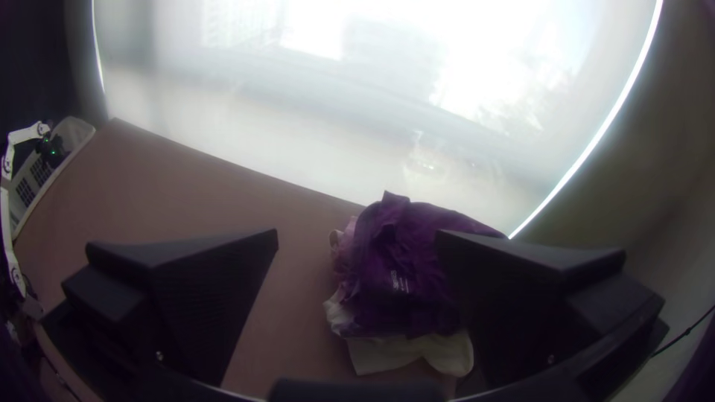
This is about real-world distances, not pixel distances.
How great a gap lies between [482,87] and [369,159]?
1.145 feet

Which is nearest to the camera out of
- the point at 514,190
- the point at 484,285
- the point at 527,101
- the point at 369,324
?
the point at 484,285

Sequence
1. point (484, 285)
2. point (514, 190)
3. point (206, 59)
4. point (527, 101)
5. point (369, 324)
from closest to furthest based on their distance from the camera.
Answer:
point (484, 285) → point (369, 324) → point (527, 101) → point (206, 59) → point (514, 190)

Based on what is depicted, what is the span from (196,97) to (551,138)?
103.8cm

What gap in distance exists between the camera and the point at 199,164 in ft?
1.897

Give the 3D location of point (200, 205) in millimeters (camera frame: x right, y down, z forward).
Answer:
(-360, 78, 502)

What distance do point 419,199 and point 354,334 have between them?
493mm

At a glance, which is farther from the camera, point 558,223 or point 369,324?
point 558,223

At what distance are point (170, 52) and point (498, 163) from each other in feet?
3.367

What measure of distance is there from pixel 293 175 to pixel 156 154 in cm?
43.1

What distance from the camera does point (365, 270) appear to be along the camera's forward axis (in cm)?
35.0

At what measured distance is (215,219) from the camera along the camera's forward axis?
490 mm

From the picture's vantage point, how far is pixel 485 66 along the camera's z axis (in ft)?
1.539

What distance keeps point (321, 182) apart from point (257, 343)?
50.5 centimetres

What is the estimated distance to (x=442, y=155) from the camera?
642 millimetres

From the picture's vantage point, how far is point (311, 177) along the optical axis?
30.07 inches

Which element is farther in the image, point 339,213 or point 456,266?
point 339,213

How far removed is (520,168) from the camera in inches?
24.25

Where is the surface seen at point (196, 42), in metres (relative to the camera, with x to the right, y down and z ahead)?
(-0.450, -0.360, 0.542)

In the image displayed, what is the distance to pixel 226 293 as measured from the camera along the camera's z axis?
0.064m

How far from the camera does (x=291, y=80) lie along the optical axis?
0.581m

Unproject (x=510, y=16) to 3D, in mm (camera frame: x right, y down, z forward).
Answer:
(310, -314, 382)

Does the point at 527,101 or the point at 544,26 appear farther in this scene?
the point at 527,101
